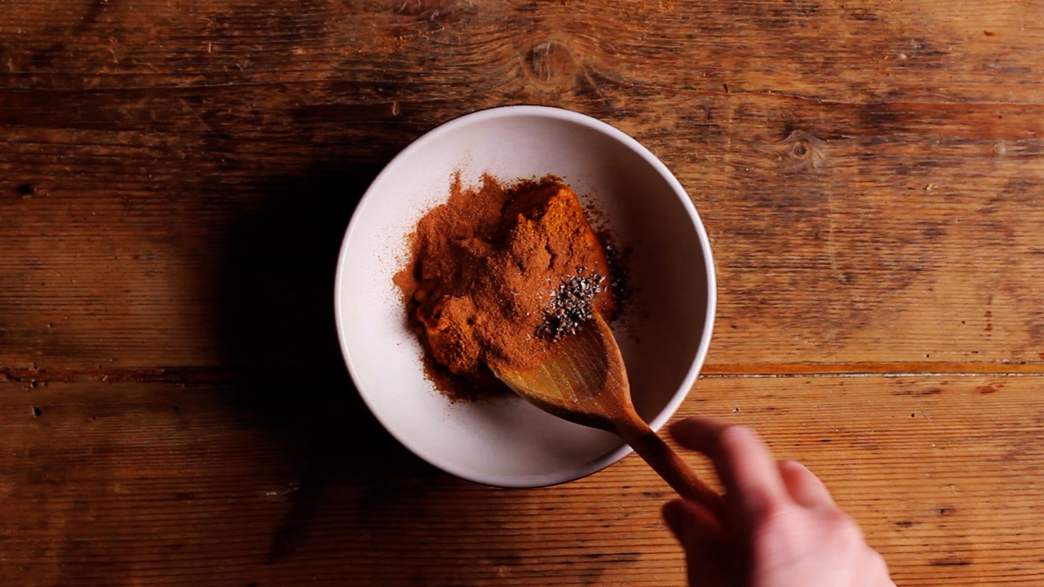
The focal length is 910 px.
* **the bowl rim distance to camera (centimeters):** 38.1
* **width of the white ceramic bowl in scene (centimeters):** 16.1
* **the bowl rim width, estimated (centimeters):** 15.6
